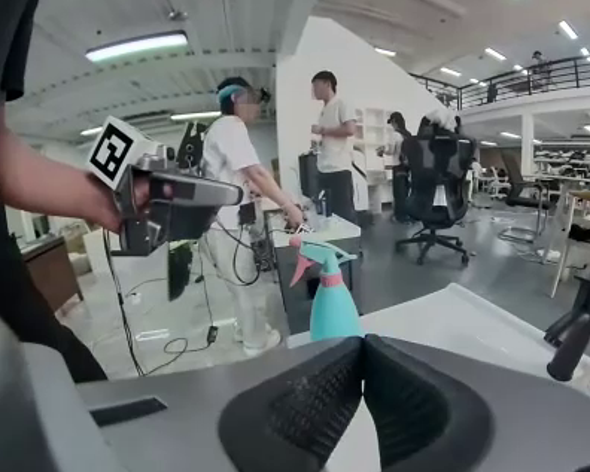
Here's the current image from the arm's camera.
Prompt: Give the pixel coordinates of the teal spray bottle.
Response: x=325, y=298

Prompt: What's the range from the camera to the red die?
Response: I don't see a red die.

